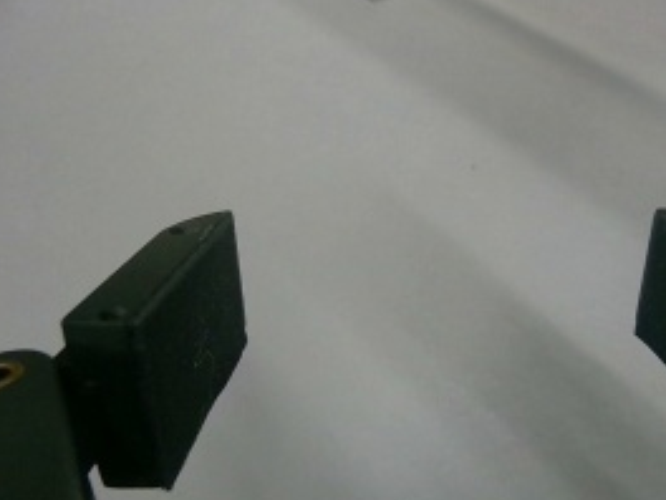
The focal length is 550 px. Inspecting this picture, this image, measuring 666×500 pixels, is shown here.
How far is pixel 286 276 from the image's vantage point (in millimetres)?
166

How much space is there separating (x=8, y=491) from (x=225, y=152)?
0.150 metres

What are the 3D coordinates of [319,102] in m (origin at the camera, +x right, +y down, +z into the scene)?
(-0.004, -0.051, 0.193)

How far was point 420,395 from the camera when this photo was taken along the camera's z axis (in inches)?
5.43

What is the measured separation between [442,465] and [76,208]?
0.152 m

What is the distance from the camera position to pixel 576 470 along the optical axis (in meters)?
0.119

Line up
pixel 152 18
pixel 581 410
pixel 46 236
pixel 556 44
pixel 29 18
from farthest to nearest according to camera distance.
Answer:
1. pixel 29 18
2. pixel 152 18
3. pixel 46 236
4. pixel 556 44
5. pixel 581 410

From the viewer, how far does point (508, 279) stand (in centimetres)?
14.4

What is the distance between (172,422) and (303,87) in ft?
0.475

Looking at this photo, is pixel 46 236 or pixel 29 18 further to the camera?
pixel 29 18

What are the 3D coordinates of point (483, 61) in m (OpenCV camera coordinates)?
(0.051, -0.063, 0.180)

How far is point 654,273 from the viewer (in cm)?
9.0

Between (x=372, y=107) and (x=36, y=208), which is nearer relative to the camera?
(x=372, y=107)

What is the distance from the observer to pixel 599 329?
13.1cm

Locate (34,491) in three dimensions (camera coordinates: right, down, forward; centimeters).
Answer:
(-2.8, 2.3, 5.6)

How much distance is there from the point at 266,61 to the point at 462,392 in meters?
0.141

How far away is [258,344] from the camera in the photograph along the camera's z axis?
159 millimetres

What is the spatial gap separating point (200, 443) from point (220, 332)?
6.8 centimetres

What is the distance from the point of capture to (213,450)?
148 millimetres

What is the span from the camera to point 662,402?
0.119 metres

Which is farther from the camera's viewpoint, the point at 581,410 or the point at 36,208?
the point at 36,208

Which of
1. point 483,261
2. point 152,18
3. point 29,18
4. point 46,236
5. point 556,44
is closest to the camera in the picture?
point 483,261

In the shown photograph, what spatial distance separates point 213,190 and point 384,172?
0.191ft
